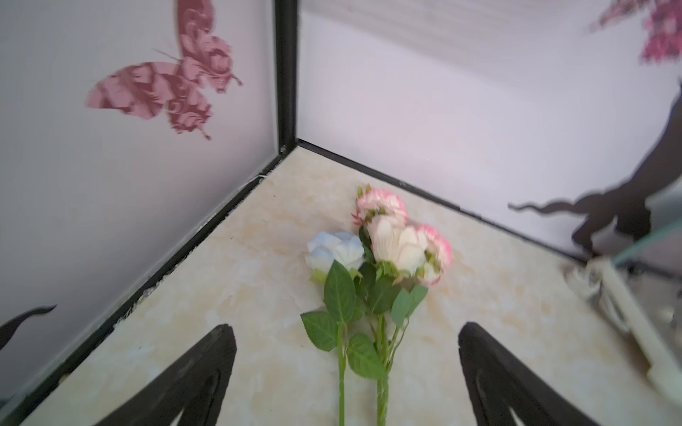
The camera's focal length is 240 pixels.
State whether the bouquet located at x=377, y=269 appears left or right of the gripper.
right
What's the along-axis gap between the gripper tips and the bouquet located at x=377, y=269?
164 mm
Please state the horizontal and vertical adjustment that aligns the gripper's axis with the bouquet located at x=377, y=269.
right 41 mm, down 111 mm
